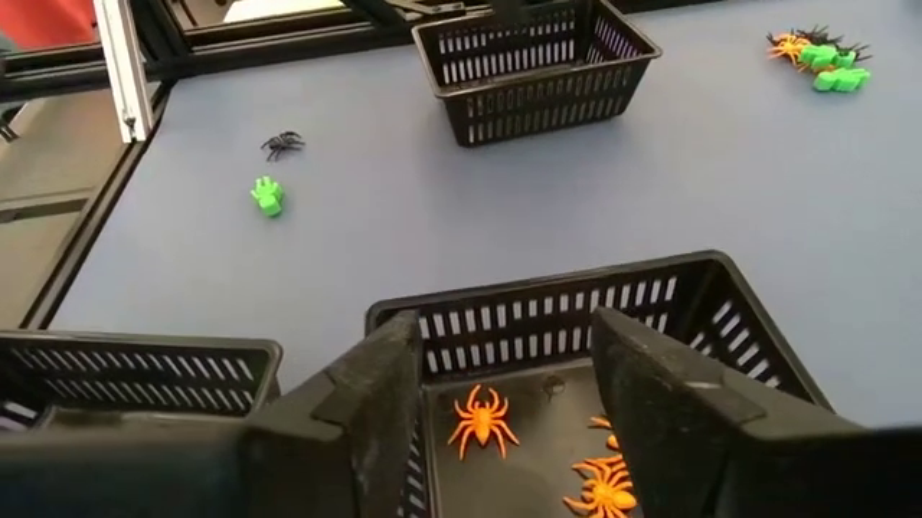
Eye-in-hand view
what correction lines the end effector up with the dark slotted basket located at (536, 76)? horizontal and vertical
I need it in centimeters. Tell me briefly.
Roughly 3.8cm to the right and 6.0cm up.

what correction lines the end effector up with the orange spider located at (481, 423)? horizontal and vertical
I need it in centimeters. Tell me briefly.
Roughly 0.1cm to the left and 8.7cm down.

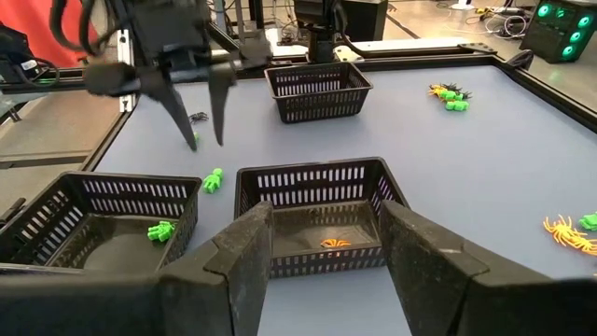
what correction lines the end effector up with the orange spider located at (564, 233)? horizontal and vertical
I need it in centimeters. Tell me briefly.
Roughly 25.6cm to the right and 11.1cm down.

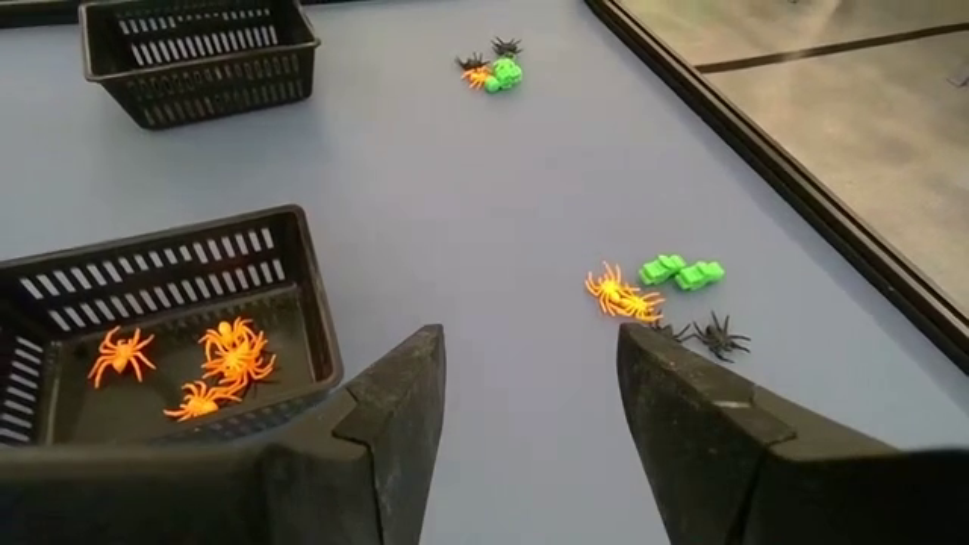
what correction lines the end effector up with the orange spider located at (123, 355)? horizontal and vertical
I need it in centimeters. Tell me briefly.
Roughly 19.8cm to the left and 7.5cm down.

